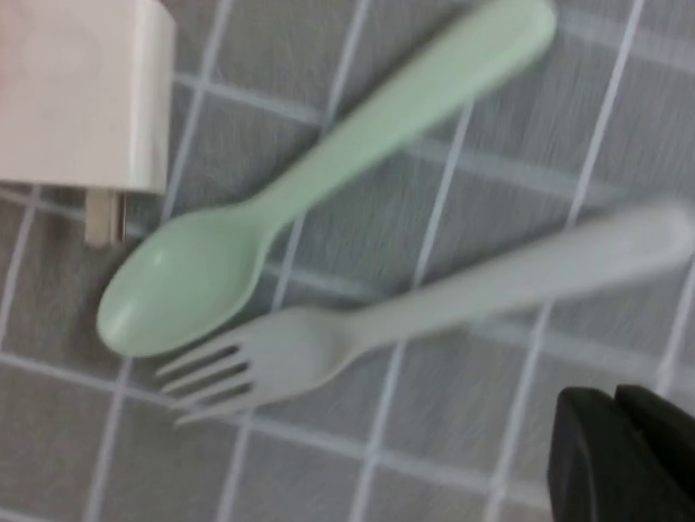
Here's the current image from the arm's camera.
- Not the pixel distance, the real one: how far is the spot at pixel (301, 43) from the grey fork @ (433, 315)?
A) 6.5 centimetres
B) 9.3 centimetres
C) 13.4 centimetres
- B) 9.3 centimetres
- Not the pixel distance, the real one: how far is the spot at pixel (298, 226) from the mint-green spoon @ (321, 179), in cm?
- 1.6 centimetres
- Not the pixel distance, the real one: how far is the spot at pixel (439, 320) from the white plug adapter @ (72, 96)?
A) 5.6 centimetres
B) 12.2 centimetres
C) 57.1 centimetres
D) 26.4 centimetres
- B) 12.2 centimetres
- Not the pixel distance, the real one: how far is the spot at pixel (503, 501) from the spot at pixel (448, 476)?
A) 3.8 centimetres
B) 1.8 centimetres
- B) 1.8 centimetres
